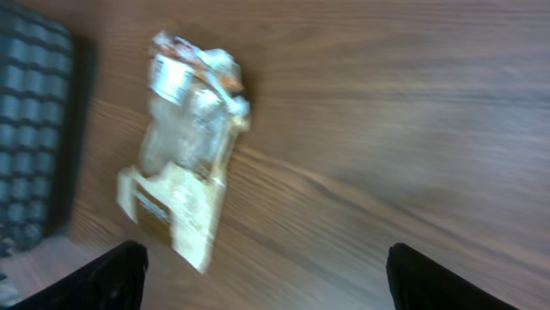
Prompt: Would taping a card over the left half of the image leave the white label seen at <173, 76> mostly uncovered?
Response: No

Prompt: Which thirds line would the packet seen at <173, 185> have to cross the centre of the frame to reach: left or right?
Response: Right

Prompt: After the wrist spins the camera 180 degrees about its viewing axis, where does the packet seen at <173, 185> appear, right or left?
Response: Right

